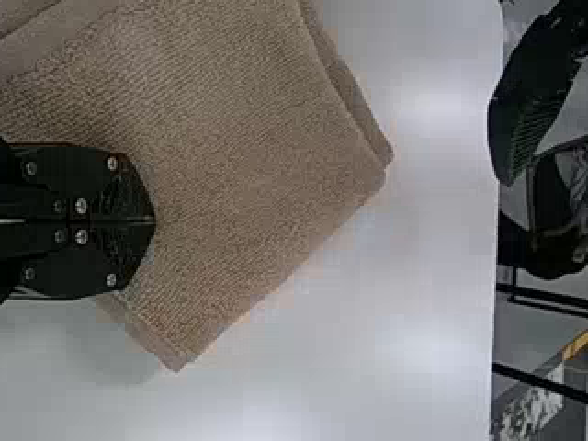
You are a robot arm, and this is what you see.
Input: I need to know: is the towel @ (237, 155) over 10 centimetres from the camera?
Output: yep
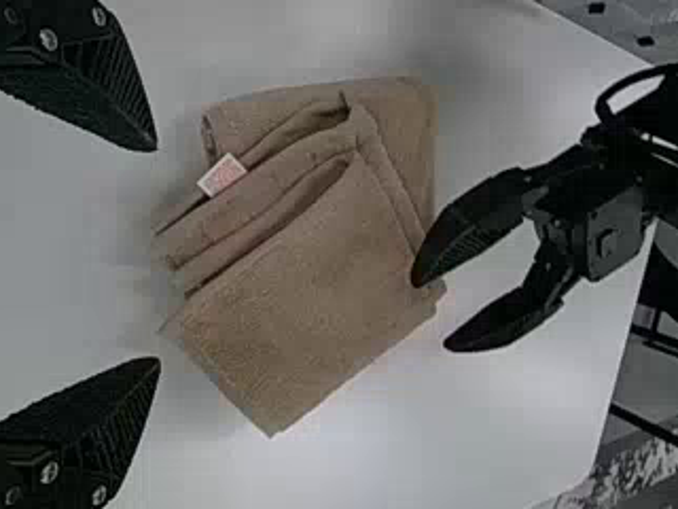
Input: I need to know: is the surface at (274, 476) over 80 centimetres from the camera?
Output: nope
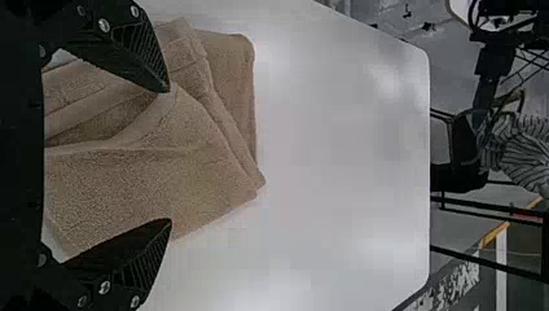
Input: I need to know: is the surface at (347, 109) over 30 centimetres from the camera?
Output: yep
